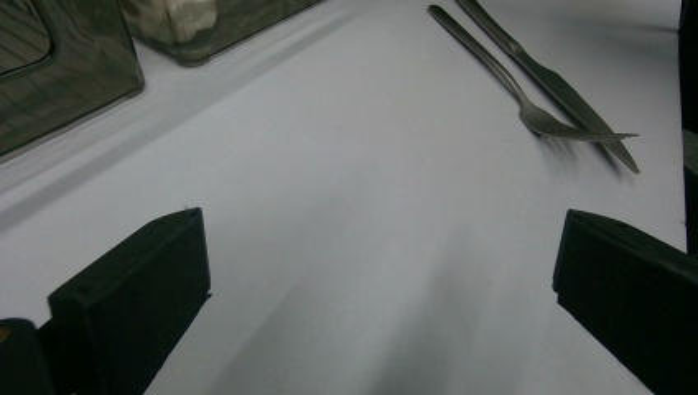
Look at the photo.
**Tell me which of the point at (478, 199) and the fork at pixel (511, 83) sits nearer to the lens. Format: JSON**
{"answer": "point at (478, 199)"}

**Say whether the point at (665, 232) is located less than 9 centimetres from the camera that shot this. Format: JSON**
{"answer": false}

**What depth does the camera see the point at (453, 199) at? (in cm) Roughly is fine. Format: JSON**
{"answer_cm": 17}

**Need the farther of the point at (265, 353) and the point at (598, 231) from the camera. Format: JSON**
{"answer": "point at (265, 353)"}

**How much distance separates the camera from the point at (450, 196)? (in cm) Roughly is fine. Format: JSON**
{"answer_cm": 17}

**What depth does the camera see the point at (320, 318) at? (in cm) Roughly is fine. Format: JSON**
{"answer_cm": 13}

